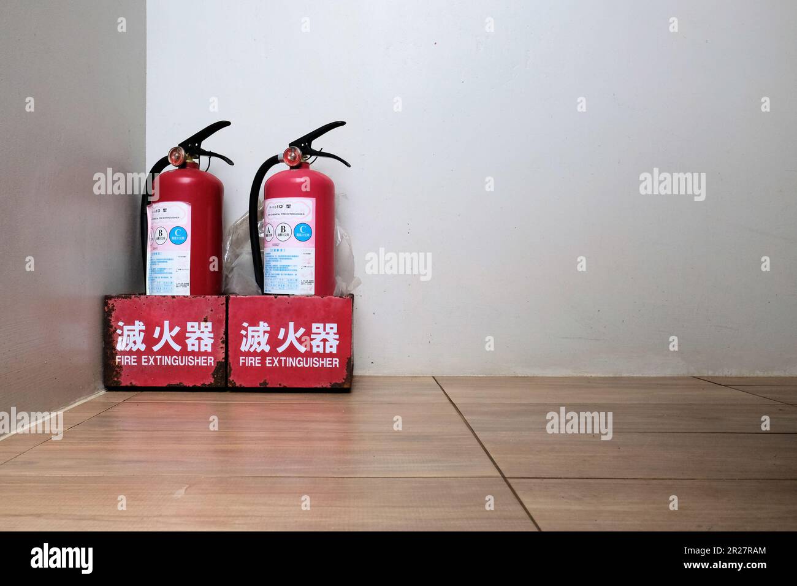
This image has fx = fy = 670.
Depth to the white extinguisher label at (289,246), please. [feet] -> 3.9
For this image, determine the depth of the point at (546,270). [feet] -> 4.5
What's the range from the camera to the white plastic bag at (246,272), in feet? -> 4.4
Give the depth of the black discharge hose at (254,219) relative to the camera. [feet] -> 4.1
depth of the red metal sign box at (289,341)
[feet] -> 3.9
What's the distance to the red fire extinguisher at (184,222) from the camera position, in feet? -> 3.9
